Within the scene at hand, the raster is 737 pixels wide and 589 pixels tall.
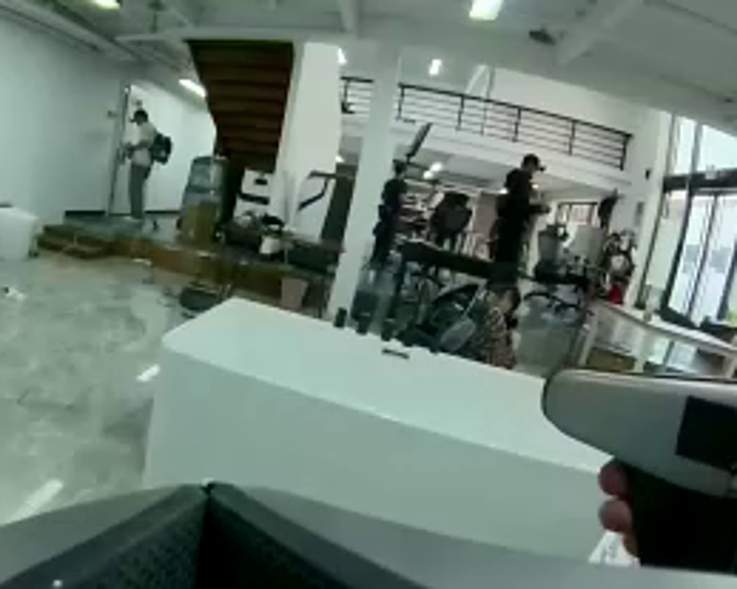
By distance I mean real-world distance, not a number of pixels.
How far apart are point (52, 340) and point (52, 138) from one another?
3.437 metres

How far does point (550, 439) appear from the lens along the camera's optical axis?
4.451ft

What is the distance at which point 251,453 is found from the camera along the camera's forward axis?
1.224 meters

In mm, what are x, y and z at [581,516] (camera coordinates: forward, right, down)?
(1228, 650, 628)

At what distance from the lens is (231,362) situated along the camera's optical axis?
1.228 meters

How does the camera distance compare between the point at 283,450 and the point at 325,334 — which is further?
the point at 325,334

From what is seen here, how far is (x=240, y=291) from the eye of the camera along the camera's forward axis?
4.365 m

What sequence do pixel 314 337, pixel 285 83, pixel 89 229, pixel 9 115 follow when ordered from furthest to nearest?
pixel 285 83
pixel 89 229
pixel 9 115
pixel 314 337

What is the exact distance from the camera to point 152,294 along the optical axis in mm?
3433

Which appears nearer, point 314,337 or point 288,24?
point 314,337

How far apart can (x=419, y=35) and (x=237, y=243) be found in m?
3.120

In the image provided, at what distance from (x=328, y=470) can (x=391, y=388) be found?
33.7cm

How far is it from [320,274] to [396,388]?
3.308 metres

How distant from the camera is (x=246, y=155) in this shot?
20.182ft

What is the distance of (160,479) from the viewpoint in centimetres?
128.5

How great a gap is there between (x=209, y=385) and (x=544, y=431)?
1062 millimetres

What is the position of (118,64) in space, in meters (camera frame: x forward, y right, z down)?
(4.831, -3.286, -3.312)

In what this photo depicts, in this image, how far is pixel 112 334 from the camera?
241.2cm

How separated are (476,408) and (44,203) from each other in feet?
16.960

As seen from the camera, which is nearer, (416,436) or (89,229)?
(416,436)

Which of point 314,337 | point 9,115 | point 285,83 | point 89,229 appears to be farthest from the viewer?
point 285,83

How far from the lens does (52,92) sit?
148.20 inches

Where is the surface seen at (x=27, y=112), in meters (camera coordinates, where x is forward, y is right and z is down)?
(3.438, -3.571, -2.055)
